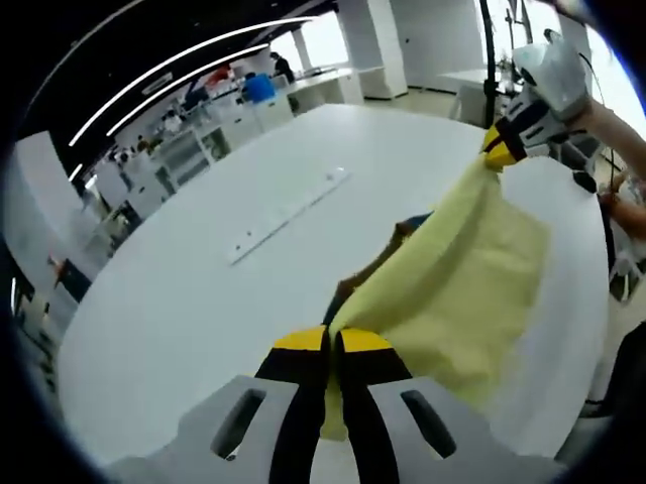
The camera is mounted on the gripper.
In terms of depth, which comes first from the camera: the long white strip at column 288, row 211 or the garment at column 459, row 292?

The nearer one is the garment.

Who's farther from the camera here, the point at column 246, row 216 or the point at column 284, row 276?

The point at column 246, row 216, I'd say.

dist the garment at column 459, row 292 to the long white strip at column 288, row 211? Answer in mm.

About 311 mm.

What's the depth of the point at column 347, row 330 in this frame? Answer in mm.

Depth: 107 mm.

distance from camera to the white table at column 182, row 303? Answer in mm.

It's 298 mm away.

